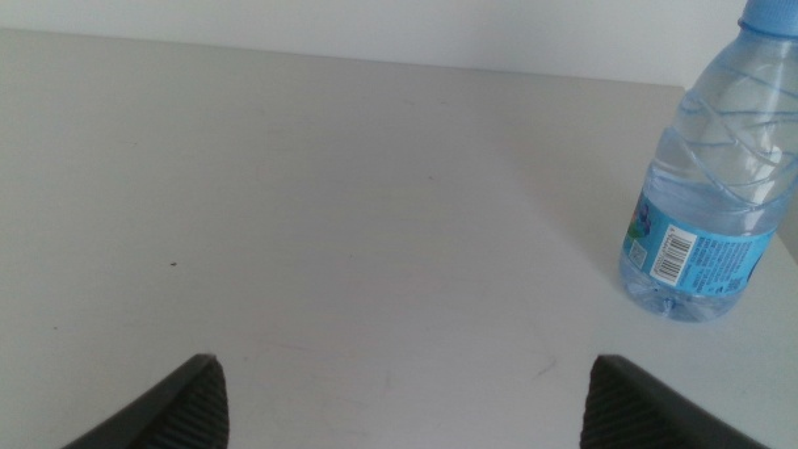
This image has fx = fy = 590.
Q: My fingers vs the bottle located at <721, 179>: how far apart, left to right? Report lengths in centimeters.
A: Right 15.3 centimeters.
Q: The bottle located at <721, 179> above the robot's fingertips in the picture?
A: Yes.
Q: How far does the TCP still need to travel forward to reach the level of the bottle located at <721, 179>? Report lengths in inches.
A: 6.7 inches.
